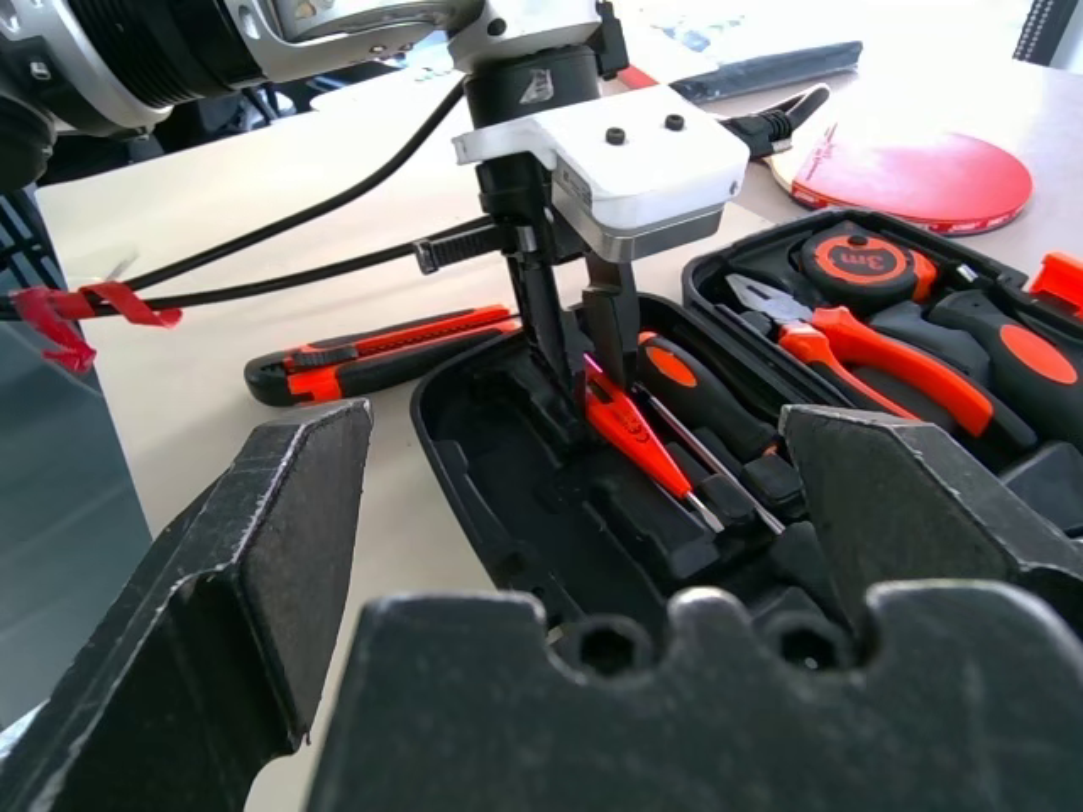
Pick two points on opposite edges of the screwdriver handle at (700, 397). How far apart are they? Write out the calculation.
Actual size ≈ 2.3 cm
Opposite edges: (680, 420), (718, 378)
Apparent size = √((718 - 680)² + (420 - 378)²) = 57 px
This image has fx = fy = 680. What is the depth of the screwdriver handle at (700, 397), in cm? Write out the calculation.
Distance = focal length · actual size / apparent size = 680 · 2.3 / 57 = 27.4 cm
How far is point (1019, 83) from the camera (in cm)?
51.5
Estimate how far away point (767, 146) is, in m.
0.20
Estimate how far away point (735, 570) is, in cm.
22.4
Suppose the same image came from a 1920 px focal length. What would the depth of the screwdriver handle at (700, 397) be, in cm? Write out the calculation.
Distance = focal length · actual size / apparent size = 1920 · 2.3 / 57 = 77.5 cm
